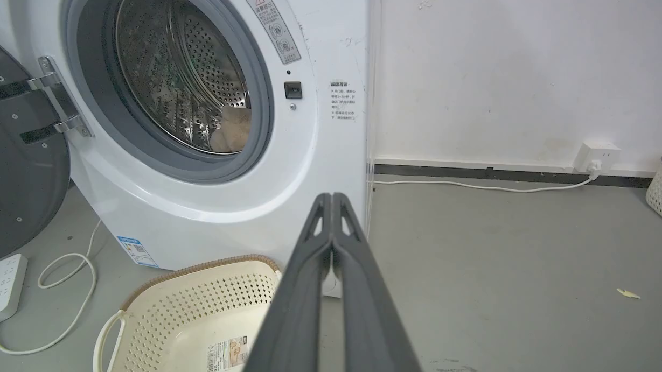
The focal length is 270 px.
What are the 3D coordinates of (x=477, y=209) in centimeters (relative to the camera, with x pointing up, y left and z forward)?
(-7.2, -45.6, 82.6)

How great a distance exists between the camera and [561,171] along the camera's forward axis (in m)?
0.85

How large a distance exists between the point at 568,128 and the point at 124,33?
1.13m

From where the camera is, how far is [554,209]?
799 millimetres

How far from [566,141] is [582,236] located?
11.67 inches

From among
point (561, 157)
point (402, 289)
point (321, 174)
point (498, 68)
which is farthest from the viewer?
point (561, 157)

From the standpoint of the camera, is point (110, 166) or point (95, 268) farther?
point (95, 268)

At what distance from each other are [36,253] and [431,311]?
121.0 centimetres

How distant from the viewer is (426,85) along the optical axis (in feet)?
2.60

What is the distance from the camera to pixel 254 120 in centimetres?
37.5

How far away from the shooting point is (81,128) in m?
0.45

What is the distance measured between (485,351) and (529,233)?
0.39 meters

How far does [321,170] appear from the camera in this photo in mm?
385

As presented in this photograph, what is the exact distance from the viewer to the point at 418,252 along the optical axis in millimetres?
715

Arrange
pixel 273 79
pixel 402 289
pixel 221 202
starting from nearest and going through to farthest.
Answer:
pixel 273 79
pixel 221 202
pixel 402 289

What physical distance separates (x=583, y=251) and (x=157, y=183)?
1.03 meters

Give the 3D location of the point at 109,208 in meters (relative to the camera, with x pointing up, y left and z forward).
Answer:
(-0.049, 0.490, 0.556)

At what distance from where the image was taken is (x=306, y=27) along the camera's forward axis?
280 mm

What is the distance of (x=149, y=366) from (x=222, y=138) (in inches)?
19.96

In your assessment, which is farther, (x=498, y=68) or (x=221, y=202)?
(x=498, y=68)

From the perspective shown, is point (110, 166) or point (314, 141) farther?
point (110, 166)

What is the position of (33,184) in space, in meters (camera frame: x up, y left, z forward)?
(0.003, 0.518, 0.423)

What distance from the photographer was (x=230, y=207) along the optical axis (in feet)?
1.64
